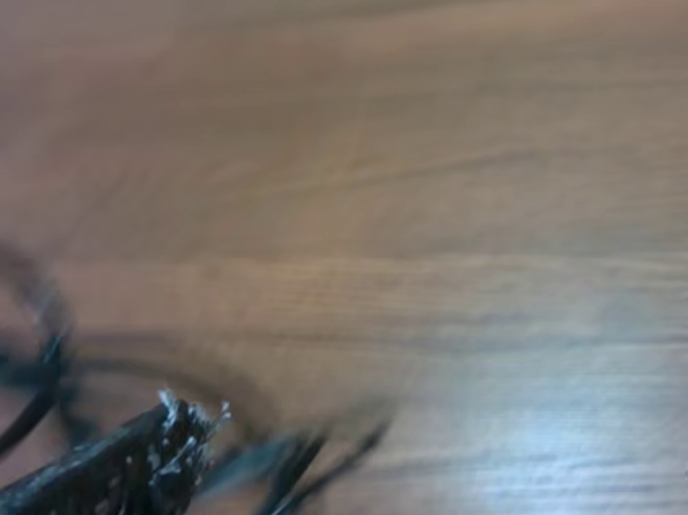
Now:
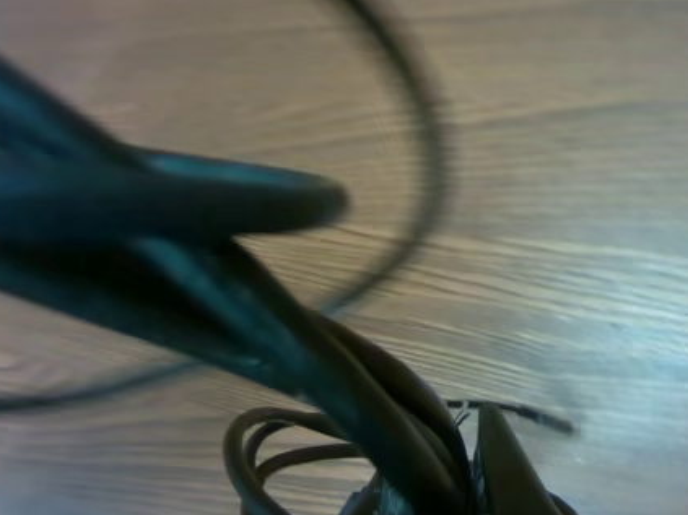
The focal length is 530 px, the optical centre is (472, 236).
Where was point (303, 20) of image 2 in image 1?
[233, 103]
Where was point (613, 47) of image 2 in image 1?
[492, 118]
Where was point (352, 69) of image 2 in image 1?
[278, 139]
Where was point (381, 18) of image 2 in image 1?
[304, 101]
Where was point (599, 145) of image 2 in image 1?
[485, 186]
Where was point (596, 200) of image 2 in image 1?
[485, 225]
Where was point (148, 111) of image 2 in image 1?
[76, 179]
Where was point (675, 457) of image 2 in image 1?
[560, 408]
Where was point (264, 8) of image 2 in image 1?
[196, 94]
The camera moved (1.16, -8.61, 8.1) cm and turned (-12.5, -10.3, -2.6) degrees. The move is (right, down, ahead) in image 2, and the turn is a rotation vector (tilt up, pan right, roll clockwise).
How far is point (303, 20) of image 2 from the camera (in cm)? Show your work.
In image 1: (233, 103)
Lens distortion: small
Without the rotation = (233, 103) rotated by (12.5, 10.3, 2.6) degrees = (335, -25)
Parallax in y = -25 − 20 = -45 px
Pixels from centre = -25 − 236 = -261 px
Depth = (focal length × move down − pixels from centre × move ahead) ÷ parallax = (530 × (-8.61) − (-261) × 8.1) ÷ (-45) = (-4563.3 − (-2114.1)) ÷ (-45) = -2449.2 ÷ (-45) = 54.4 cm
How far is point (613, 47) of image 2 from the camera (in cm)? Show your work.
In image 1: (492, 118)
Lens distortion: small
Without the rotation = (492, 118) rotated by (12.5, 10.3, 2.6) degrees = (604, -13)
Parallax in y = -13 − 47 = -60 px
Pixels from centre = -13 − 236 = -249 px
Depth = (focal length × move down − pixels from centre × move ahead) ÷ parallax = (530 × (-8.61) − (-249) × 8.1) ÷ (-60) = (-4563.3 − (-2016.9)) ÷ (-60) = -2546.4 ÷ (-60) = 42.4 cm
